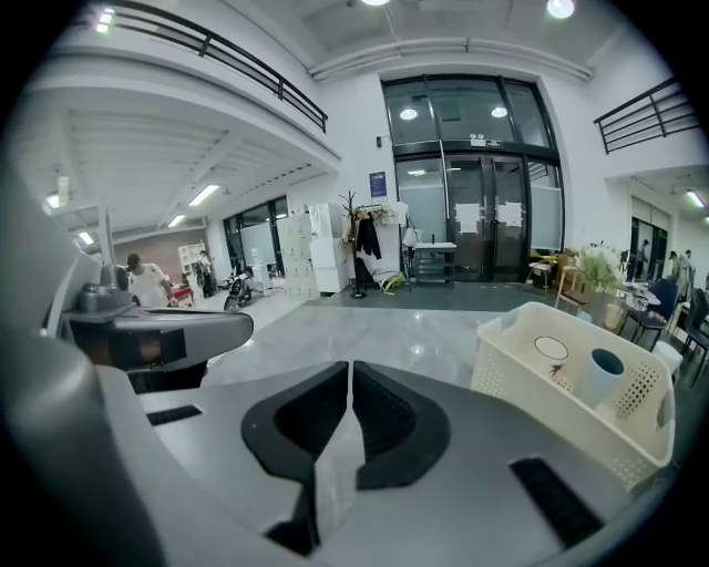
From the viewpoint of this photo, the point at (x=319, y=144) is 2.28 m away.
From the viewpoint of this photo, the point at (x=490, y=291) is 2.42 m away.
From the viewpoint of this photo, the point at (x=256, y=305) is 3.45 m away.
From the viewpoint of this photo, the point at (x=365, y=265) is 3.29 m away.
